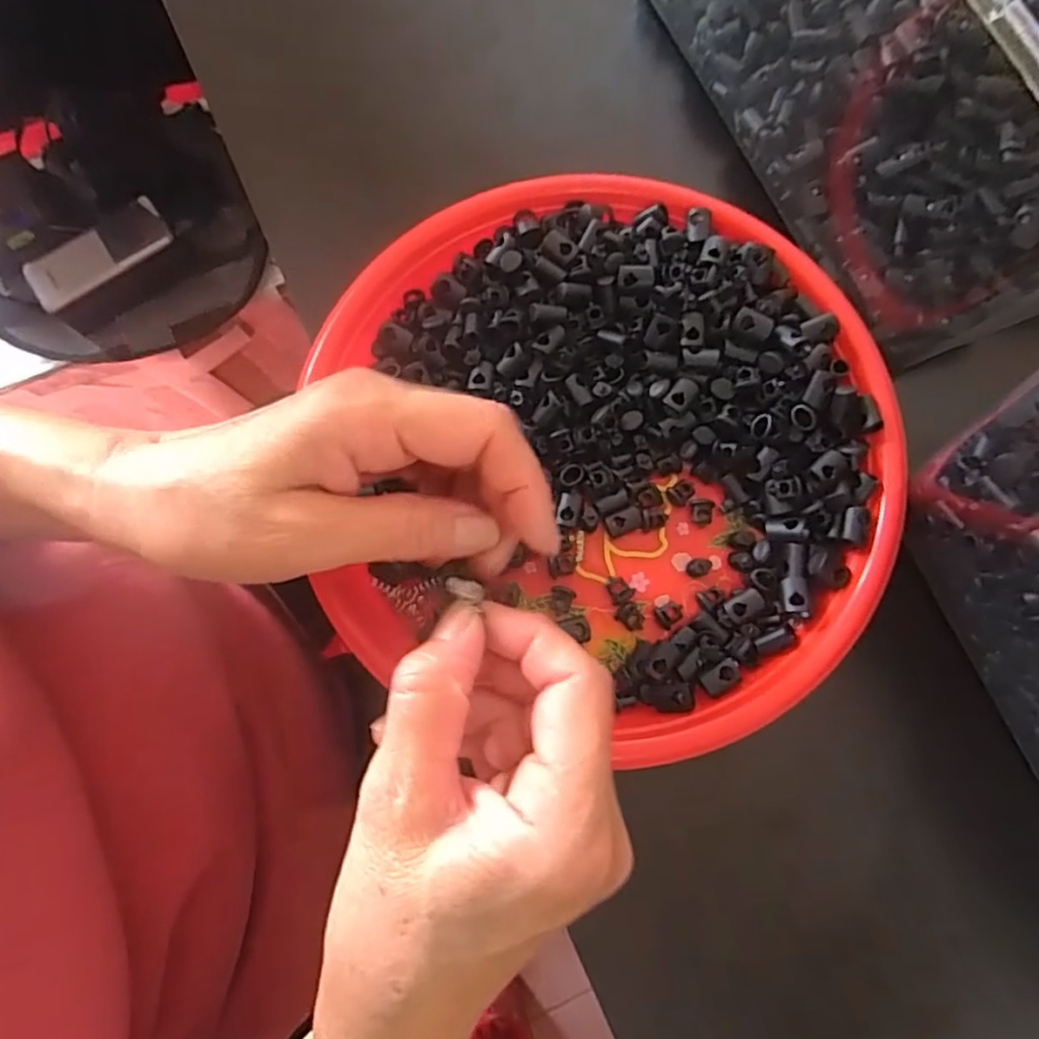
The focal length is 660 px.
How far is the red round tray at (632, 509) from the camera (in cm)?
27.6
